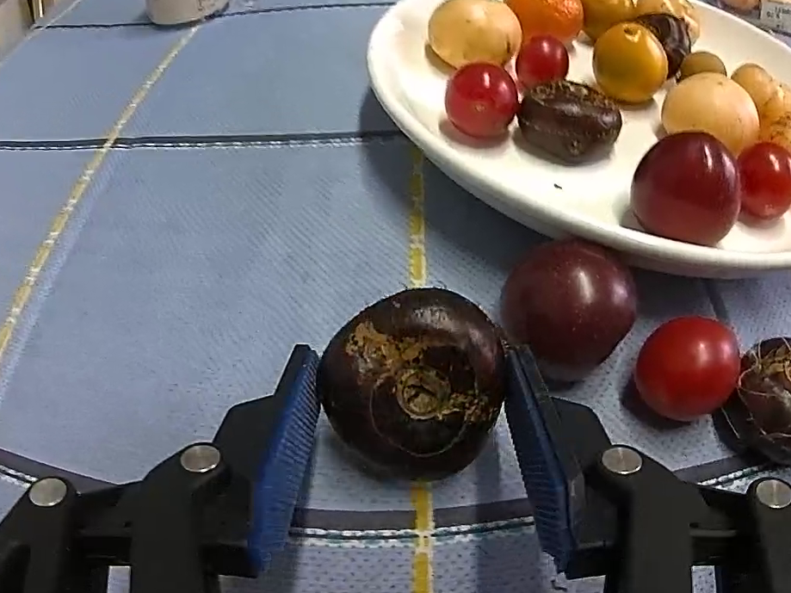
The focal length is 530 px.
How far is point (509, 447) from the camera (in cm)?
13.7
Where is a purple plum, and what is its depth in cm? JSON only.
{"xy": [571, 306], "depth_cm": 13.2}
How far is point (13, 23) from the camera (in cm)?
107.5
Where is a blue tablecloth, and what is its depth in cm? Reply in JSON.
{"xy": [110, 242], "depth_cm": 19.0}
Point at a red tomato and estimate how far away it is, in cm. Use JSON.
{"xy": [689, 367], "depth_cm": 12.4}
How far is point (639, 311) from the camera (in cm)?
16.7
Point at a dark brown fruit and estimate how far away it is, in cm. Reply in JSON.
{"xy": [413, 394], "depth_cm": 10.7}
